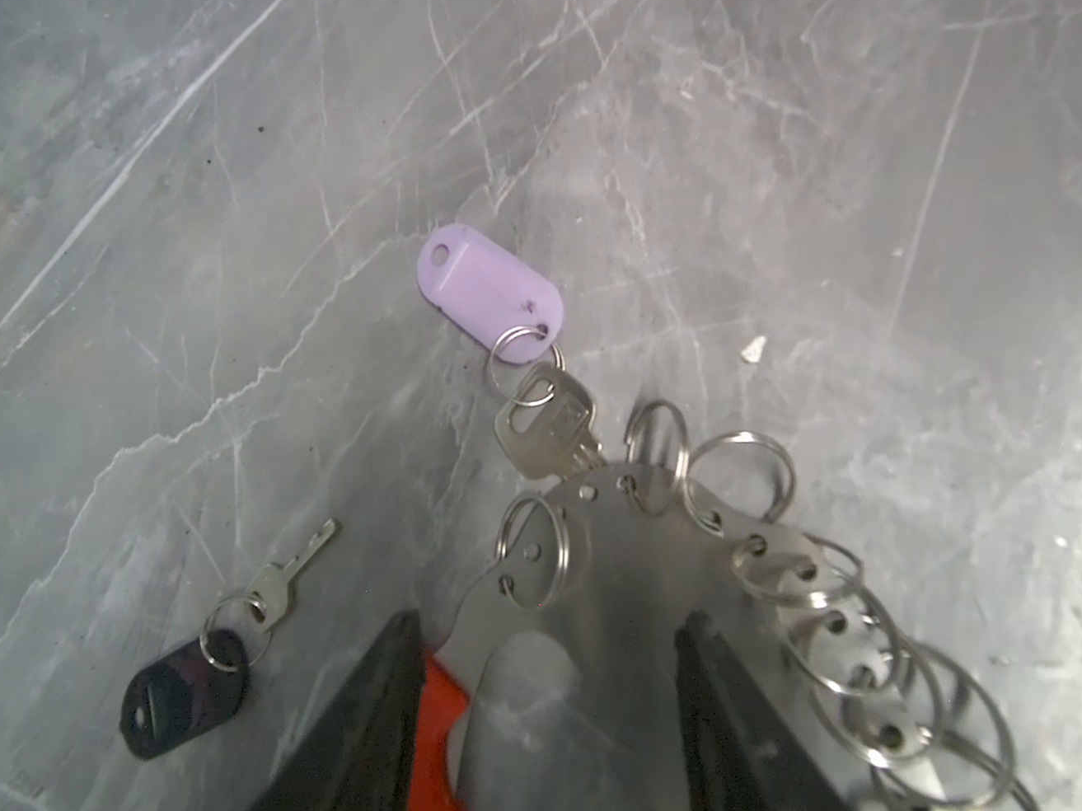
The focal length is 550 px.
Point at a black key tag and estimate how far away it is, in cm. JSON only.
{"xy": [185, 696], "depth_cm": 15.2}
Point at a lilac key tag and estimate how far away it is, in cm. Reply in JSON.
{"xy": [487, 291], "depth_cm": 14.6}
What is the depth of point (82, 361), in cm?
19.8
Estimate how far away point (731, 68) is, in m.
0.137
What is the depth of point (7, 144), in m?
0.245
